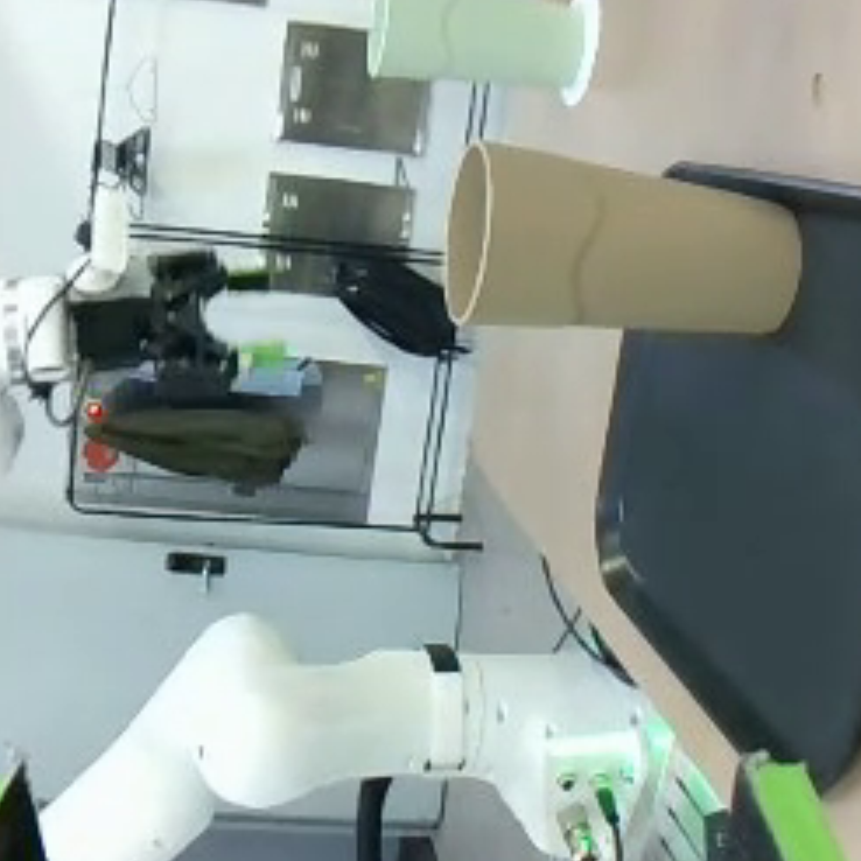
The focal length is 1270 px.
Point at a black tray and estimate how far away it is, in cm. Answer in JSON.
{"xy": [768, 463], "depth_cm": 59.8}
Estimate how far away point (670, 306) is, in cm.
57.2
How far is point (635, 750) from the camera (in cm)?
103.1
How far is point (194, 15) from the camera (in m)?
4.074
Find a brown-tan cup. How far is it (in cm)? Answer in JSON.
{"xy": [558, 243], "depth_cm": 54.5}
